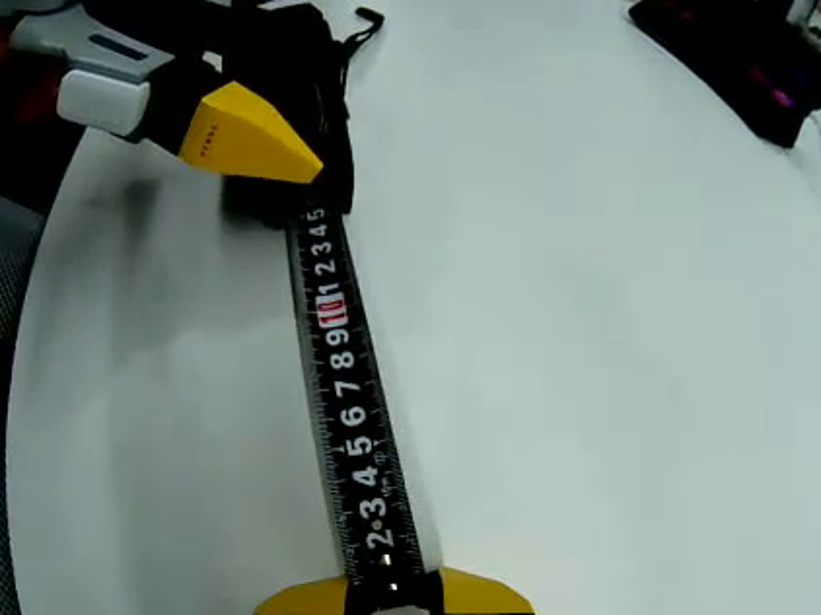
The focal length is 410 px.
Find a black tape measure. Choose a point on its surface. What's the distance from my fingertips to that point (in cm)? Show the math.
Where the fingertips would meet: at (404, 558), depth ≈ 12.5 cm
Black tape measure: at (370, 506), depth ≈ 11.4 cm
Ahead = object depth − fingertip depth = 11.4 − 12.5 = -1.1 cm
Right of the fingertips ≈ -1.0 cm
Down from the fingertips ≈ -2.2 cm
Straight-line distance = √(ahead² + right² + down²) = √((-1.1)² + (-1.0)² + (-2.2)²) = 2.7 cm
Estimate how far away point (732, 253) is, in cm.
16.0
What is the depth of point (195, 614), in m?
0.124
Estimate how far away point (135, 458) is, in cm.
14.7
